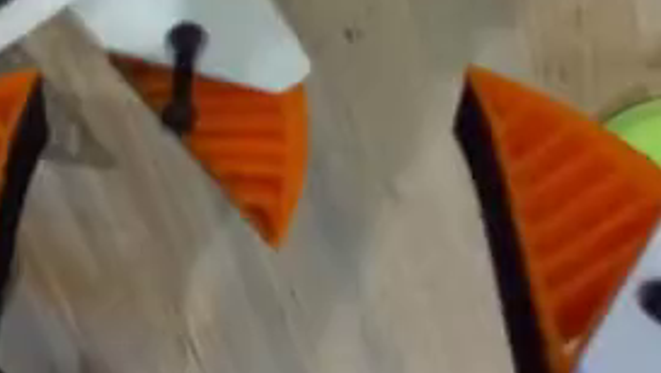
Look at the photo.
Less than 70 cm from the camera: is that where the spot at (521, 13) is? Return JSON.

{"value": true}

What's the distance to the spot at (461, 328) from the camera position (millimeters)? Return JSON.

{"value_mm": 482}

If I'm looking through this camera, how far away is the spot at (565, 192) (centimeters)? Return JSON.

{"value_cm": 14.9}

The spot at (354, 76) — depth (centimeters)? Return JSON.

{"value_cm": 40.5}

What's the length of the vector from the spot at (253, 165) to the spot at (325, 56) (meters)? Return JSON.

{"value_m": 0.164}

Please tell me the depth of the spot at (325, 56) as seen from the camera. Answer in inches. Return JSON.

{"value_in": 15.7}

